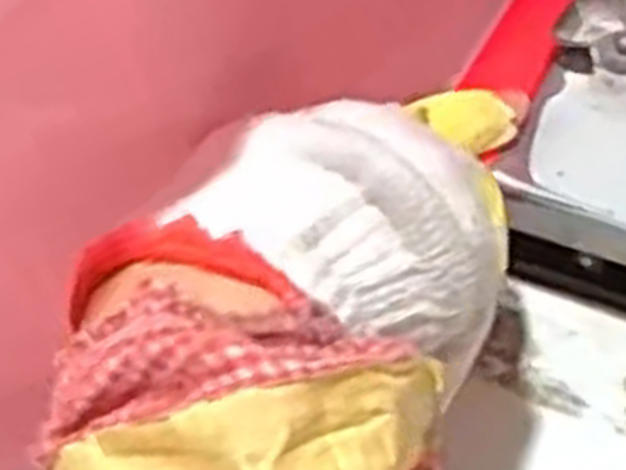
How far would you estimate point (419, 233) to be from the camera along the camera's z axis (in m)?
0.284

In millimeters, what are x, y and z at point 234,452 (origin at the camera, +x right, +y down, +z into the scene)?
(-13, 37, 227)

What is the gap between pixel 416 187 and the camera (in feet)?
0.928

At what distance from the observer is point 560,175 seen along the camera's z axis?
0.366 metres

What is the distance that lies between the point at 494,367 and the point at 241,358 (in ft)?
0.567

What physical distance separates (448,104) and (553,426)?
0.328 feet

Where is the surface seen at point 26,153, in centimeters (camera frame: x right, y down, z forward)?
(-7.8, -2.3, 37.5)

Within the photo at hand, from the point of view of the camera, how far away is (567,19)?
0.397 meters

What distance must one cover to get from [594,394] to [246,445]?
178 mm

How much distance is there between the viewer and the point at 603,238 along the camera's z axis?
36.1cm

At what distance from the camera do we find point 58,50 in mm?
383

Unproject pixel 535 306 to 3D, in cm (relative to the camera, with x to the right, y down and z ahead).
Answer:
(7.0, 2.3, 40.1)

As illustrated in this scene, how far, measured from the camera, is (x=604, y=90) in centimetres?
38.6

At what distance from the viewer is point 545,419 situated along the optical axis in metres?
0.374

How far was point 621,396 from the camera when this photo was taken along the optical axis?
37.5 cm
